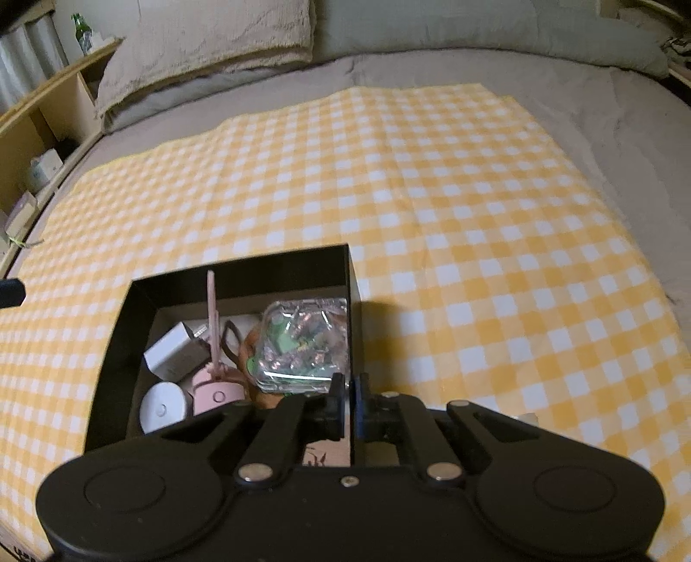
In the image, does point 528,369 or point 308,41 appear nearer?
point 528,369

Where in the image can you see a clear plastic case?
(303, 342)

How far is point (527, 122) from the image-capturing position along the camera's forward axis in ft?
1.320

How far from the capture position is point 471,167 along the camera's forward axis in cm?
35.0

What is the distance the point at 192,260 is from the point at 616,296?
440 millimetres

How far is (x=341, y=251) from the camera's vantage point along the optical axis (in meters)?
0.219

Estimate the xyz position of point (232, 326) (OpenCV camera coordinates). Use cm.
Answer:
(-10.6, 2.3, 27.0)

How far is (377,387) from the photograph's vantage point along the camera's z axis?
224 millimetres

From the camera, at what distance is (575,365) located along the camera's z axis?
20.2 cm

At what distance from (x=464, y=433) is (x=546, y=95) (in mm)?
694

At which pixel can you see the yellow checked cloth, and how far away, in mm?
(431, 194), 329 mm

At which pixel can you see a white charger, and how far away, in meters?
[173,353], 0.226 meters

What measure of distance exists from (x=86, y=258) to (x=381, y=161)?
477 mm

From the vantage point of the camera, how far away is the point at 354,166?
1.236ft

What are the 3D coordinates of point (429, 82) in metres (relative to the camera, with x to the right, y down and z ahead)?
(0.156, -0.440, 0.530)

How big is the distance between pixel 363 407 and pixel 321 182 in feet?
1.062

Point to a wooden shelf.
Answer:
(39, 129)

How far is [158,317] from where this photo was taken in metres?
0.267

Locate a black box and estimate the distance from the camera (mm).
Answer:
[242,267], 230 mm

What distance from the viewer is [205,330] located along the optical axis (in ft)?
0.888

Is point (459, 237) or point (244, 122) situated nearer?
point (459, 237)

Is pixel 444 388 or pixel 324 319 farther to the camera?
pixel 324 319
